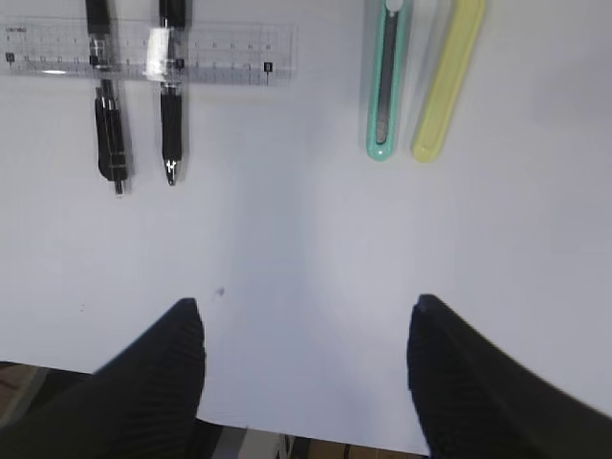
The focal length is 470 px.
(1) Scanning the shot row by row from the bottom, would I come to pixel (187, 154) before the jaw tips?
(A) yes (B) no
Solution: B
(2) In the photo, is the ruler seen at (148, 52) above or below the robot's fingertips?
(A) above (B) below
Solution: A
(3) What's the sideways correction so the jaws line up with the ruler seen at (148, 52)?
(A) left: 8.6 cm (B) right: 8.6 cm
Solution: A
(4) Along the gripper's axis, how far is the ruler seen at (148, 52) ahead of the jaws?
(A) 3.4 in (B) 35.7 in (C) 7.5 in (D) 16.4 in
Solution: C
